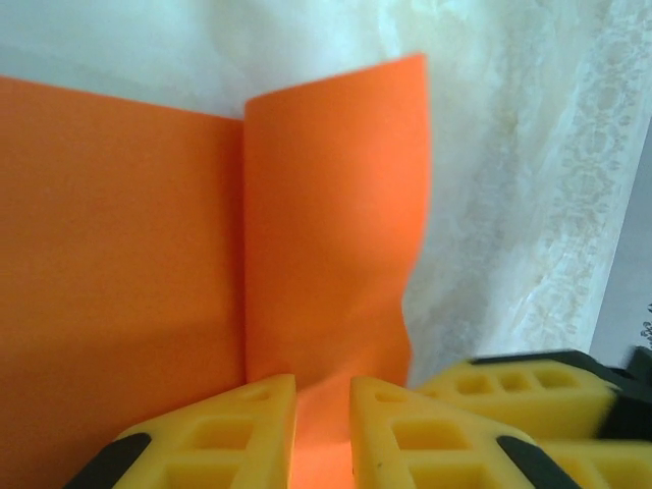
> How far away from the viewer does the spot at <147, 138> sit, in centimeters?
6.0
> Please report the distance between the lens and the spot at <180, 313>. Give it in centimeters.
7.1
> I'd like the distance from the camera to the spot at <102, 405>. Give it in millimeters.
64
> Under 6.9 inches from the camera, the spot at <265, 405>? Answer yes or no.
yes
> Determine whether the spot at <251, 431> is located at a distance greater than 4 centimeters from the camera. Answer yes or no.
yes
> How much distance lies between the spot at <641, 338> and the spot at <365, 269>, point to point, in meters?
0.601
